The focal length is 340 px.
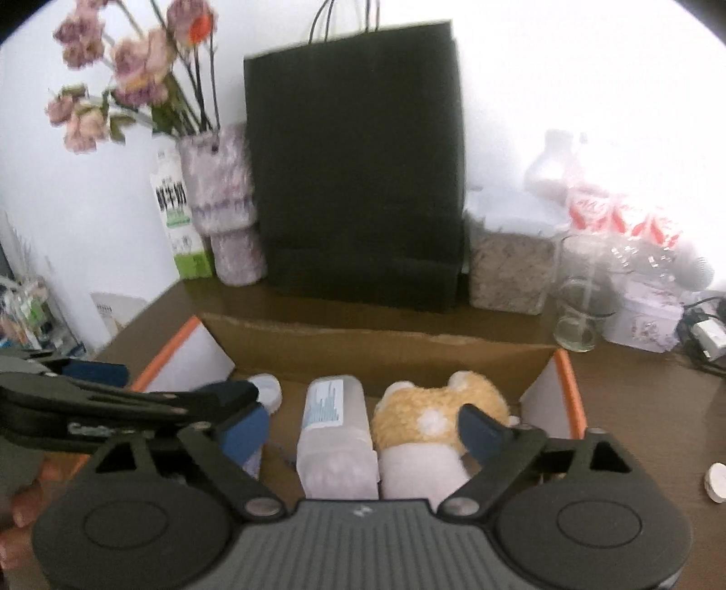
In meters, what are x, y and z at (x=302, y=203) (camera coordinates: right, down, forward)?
(-0.075, -0.149, 0.383)

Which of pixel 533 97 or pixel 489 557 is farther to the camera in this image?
pixel 533 97

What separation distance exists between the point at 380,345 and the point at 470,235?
16.9 cm

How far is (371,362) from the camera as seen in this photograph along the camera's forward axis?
28.6 cm

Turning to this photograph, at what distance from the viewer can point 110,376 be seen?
18.8cm

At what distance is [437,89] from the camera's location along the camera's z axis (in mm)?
252

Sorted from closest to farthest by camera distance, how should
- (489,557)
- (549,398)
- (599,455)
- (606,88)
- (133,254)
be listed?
(489,557) < (599,455) < (549,398) < (606,88) < (133,254)

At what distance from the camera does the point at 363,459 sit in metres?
0.18

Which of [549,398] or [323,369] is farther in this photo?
[323,369]

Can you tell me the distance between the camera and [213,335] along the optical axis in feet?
1.05

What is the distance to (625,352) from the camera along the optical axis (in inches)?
12.19

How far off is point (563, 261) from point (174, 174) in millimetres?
560

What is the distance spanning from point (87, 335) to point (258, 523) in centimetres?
173.3

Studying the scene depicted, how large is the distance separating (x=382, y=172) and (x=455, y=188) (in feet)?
0.26

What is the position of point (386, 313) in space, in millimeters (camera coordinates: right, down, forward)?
(27, -17, 412)

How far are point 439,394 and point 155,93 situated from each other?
435 millimetres

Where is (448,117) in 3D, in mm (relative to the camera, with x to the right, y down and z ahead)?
(79, -196, 265)

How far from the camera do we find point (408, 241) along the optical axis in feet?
1.20

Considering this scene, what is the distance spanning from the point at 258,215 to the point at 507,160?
0.33 metres

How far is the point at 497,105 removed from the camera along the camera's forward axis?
0.33 meters

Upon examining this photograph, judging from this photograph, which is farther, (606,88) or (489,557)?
(606,88)

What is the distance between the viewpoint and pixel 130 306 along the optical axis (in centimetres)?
88.1

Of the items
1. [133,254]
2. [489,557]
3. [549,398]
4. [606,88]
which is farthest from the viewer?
[133,254]
